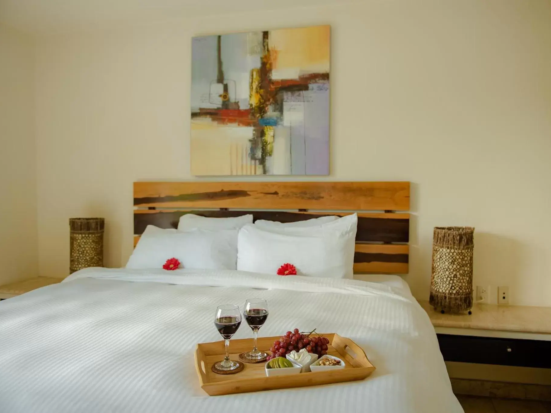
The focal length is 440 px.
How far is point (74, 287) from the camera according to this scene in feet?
7.79

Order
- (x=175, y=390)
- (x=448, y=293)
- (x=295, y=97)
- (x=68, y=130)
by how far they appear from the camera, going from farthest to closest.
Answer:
1. (x=68, y=130)
2. (x=295, y=97)
3. (x=448, y=293)
4. (x=175, y=390)

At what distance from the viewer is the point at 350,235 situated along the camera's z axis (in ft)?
8.60

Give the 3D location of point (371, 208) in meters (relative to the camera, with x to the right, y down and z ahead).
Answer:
(0.63, 0.01, 2.85)

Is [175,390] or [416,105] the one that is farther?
[416,105]

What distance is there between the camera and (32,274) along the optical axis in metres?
3.55

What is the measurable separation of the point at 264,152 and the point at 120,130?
1178 millimetres

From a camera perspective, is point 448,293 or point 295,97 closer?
point 448,293

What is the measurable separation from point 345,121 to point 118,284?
1741 mm

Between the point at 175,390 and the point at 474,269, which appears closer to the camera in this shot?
the point at 175,390

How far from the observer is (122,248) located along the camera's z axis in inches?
132

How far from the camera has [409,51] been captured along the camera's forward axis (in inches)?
111

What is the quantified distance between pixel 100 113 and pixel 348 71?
191 cm

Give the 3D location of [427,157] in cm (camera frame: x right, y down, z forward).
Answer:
(97, -31, 280)

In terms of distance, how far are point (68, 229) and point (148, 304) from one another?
187 cm

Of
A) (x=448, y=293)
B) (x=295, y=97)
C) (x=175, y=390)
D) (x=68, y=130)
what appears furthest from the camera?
(x=68, y=130)

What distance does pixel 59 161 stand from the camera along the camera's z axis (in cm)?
353

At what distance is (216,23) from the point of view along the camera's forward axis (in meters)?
3.15

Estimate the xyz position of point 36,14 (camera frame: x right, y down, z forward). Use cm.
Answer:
(-169, -136, 312)

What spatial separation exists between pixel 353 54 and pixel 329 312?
71.1 inches

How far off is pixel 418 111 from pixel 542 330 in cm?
145

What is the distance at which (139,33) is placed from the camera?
3.31 m

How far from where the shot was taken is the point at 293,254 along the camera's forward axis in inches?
100
